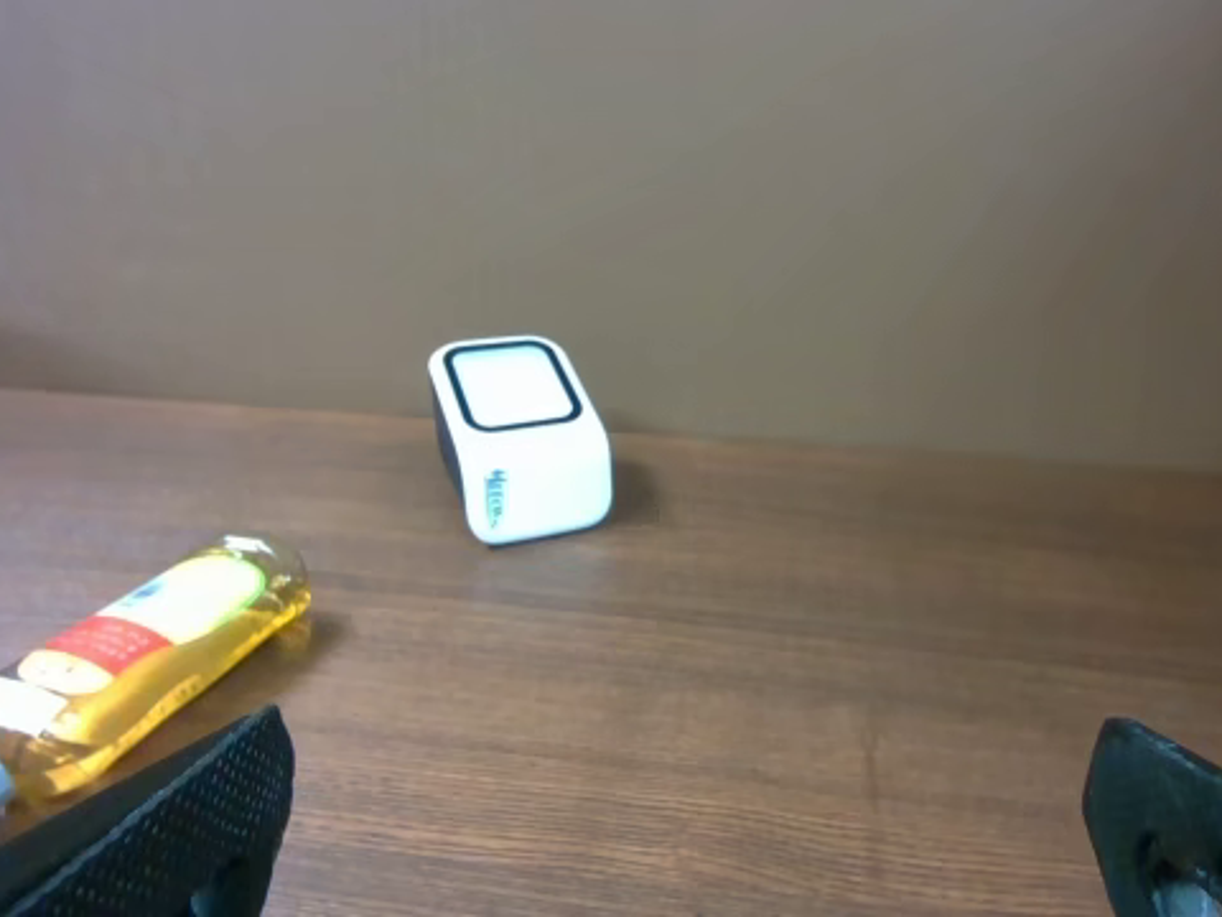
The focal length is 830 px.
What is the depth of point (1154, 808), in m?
0.081
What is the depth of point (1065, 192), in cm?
53.2
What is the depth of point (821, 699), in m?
0.377
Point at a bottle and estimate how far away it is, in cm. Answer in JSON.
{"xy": [67, 709], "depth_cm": 29.9}
